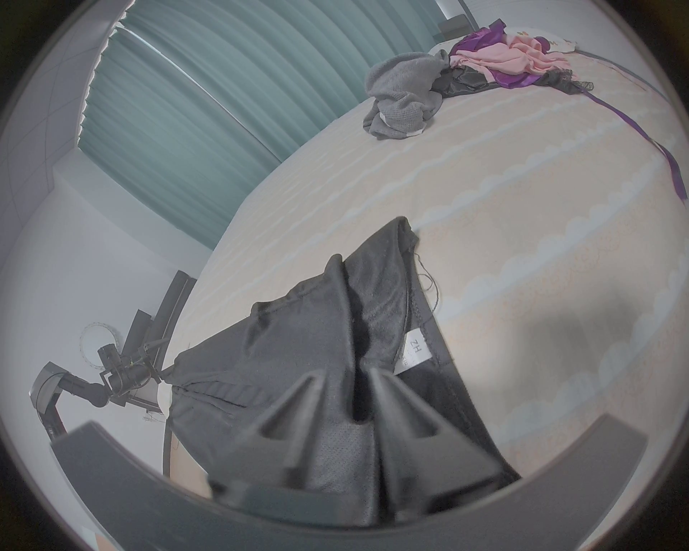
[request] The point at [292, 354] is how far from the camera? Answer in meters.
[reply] About 0.160 meters.
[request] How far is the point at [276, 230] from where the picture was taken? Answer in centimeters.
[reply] About 36.9 centimeters.
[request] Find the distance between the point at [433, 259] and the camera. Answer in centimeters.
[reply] About 12.9 centimeters.
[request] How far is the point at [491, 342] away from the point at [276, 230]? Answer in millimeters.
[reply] About 386 millimeters.
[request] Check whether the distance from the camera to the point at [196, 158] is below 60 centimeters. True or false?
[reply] False.
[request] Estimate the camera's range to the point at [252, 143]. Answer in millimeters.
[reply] About 1271 millimeters.
